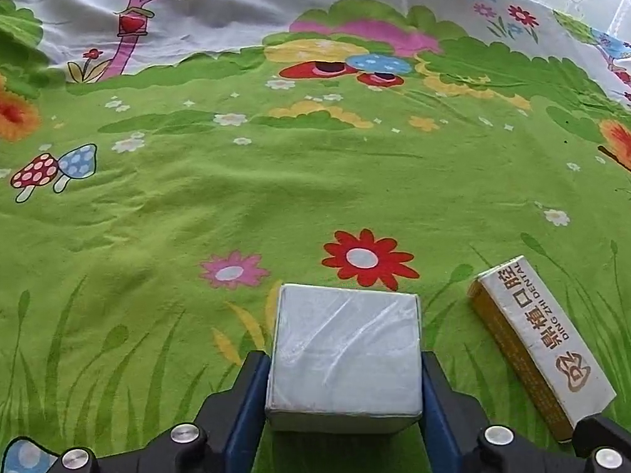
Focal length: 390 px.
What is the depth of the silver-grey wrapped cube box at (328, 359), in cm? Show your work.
Real size ≈ 4.1 cm
Endpoints: (271, 356), (421, 366)
Size in pixels = √((421 - 271)² + (366 - 356)²) = 150 px
Depth = focal length · real size / size in pixels = 390 · 4.1 / 150 = 10.7 cm
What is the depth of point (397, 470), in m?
0.12
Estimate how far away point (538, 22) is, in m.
0.38
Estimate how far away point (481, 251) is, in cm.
17.9
